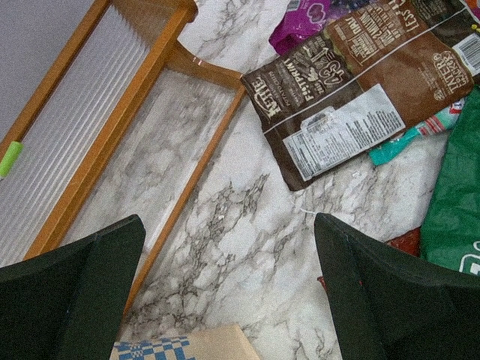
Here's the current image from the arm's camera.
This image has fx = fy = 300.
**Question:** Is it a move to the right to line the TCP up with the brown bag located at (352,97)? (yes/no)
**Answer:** Yes

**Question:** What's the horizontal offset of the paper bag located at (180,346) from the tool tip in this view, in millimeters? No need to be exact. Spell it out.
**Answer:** Fifty-two millimetres left

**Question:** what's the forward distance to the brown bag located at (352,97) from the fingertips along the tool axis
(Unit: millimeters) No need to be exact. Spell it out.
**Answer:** Two hundred thirty-six millimetres

